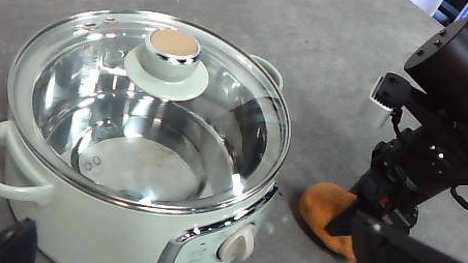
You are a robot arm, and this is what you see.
[request] How far ahead along the tool axis is the lid at (95, 109) from the TCP? Use a full sentence.
[reply] The lid at (95, 109) lies ahead of the gripper tips, along the gripper axis, by 349 mm.
[request] Could you work out the full three-part move from my fingertips to the pot at (95, 234)? Use a full sentence.
[reply] Reaching the pot at (95, 234) means the fingers travel 73 mm left, 117 mm down and 184 mm forward.
[request] Could you tell me how far to the left or right the lid at (95, 109) is from the fingers? Use a full sentence.
[reply] The side offset from the fingertips to the lid at (95, 109) works out to 102 mm left.
